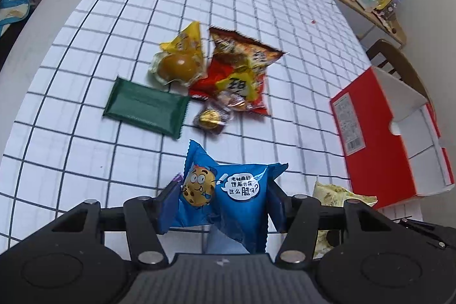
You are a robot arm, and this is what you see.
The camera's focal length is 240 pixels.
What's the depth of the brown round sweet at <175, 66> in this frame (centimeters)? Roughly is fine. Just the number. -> 27
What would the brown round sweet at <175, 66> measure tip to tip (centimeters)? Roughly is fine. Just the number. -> 5
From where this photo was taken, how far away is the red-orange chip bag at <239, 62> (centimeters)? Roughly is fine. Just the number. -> 27
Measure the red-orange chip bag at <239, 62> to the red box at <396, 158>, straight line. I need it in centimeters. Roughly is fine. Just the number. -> 25
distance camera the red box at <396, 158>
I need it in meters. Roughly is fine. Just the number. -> 0.26
